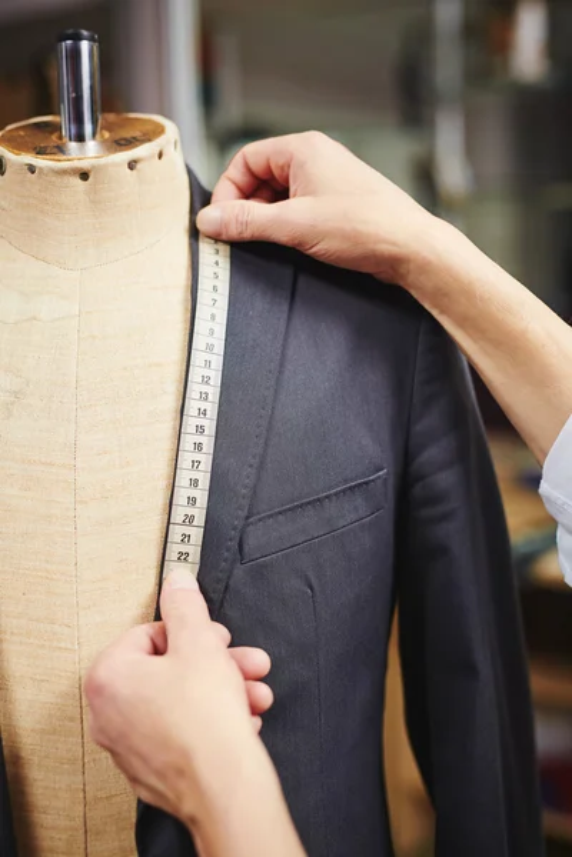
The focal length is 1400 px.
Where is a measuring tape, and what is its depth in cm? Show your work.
Location: (200, 410)
Opposite edges: (178, 567), (218, 242)
Size in pixels = sqrt((218 - 178)**2 + (567 - 242)**2) = 327 px
Real size ~ 19.8 cm
Distance = focal length * real size / size in pixels = 1400 * 19.8 / 327 = 84.8 cm
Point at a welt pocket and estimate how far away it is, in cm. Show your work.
Location: (312, 517)
Opposite edges: (240, 547), (386, 487)
Size in pixels = sqrt((386 - 240)**2 + (547 - 487)**2) = 158 px
Real size ~ 9.7 cm
Distance = focal length * real size / size in pixels = 1400 * 9.7 / 158 = 85.9 cm
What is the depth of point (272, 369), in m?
0.857
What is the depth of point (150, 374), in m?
0.854
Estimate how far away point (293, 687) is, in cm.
85.7
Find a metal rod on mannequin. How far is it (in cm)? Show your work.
Location: (79, 86)
Opposite edges: (77, 30), (82, 142)
Size in pixels = sqrt((82 - 77)**2 + (142 - 30)**2) = 112 px
Real size ~ 6.8 cm
Distance = focal length * real size / size in pixels = 1400 * 6.8 / 112 = 85.0 cm
